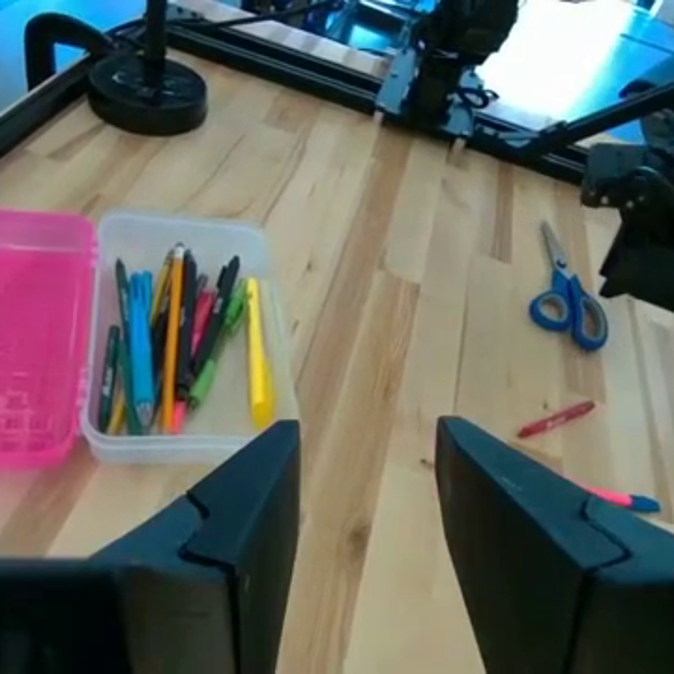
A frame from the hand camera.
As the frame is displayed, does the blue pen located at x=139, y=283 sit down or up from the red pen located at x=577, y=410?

Up.

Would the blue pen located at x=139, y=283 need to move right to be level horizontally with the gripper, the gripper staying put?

Yep.

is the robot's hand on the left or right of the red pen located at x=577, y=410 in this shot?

Left.

